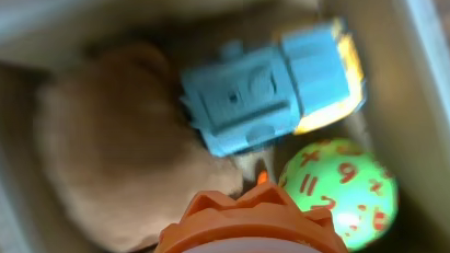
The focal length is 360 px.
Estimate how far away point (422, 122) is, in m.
0.159
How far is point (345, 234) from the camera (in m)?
0.177
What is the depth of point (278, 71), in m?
0.166
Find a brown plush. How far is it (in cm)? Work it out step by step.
Location: (129, 163)
Edges: (57, 191), (182, 114)
Size in the image = √((182 − 57)² + (191 − 114)²) = 147 px
Actual size ≈ 6.4 cm
Depth = focal length × actual size ÷ size in the image = 360 × 6.4 ÷ 147 = 15.7 cm
